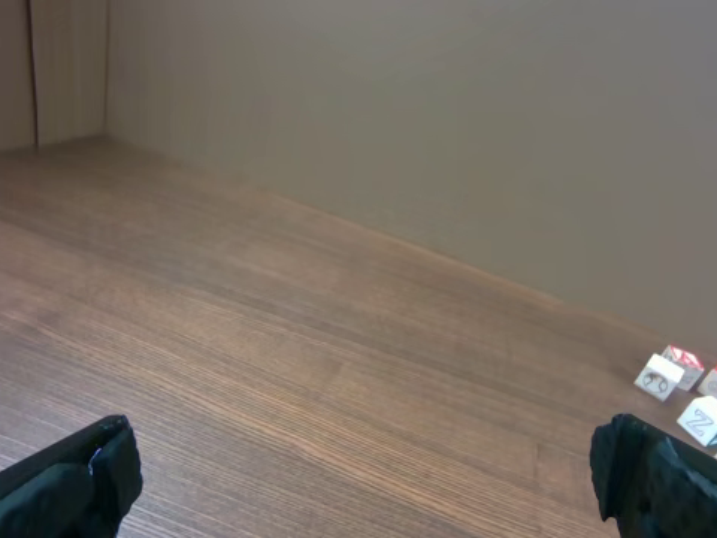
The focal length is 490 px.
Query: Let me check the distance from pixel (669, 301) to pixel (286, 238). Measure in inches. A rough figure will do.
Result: 18 inches
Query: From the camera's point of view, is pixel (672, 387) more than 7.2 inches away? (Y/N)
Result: Y
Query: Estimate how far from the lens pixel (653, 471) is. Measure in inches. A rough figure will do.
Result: 3 inches
